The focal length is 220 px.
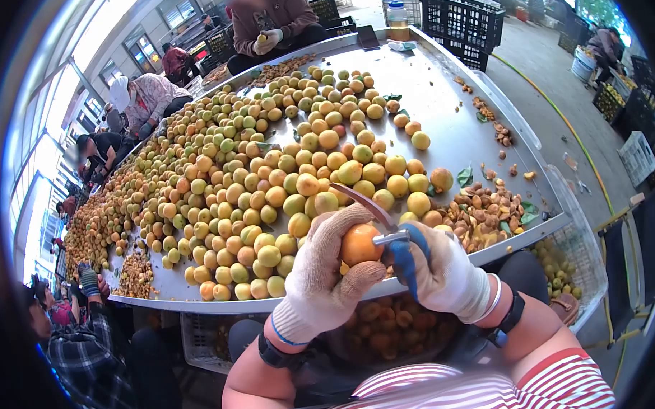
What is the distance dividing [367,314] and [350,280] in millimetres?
397

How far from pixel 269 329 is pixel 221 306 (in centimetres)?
22.9

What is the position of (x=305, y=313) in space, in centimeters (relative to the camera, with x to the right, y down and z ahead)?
(-2.3, 10.6, 19.5)

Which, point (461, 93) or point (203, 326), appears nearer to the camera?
point (461, 93)

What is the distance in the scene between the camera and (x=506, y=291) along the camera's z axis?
0.173 m

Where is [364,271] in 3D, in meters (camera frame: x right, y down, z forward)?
(0.031, 0.057, 0.179)

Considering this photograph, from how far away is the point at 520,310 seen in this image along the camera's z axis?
160mm

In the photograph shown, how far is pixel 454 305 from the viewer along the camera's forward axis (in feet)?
0.566

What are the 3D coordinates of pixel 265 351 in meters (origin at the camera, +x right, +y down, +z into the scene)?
(-0.080, 0.179, 0.218)

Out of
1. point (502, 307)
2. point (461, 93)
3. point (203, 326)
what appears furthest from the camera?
point (203, 326)

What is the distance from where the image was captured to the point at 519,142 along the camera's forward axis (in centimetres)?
36.3

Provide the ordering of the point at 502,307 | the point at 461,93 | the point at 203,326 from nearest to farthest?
the point at 502,307 → the point at 461,93 → the point at 203,326

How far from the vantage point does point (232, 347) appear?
0.315m

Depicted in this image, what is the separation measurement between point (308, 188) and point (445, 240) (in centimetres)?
29.9

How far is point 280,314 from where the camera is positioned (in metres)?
0.222

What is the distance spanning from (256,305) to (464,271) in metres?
0.352

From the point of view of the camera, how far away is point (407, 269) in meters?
0.176

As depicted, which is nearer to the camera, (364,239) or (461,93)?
(364,239)

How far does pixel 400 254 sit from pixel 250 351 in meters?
0.246

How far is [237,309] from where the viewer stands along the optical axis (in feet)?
1.230

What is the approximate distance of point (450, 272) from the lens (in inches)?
6.56

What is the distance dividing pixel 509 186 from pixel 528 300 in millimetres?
305
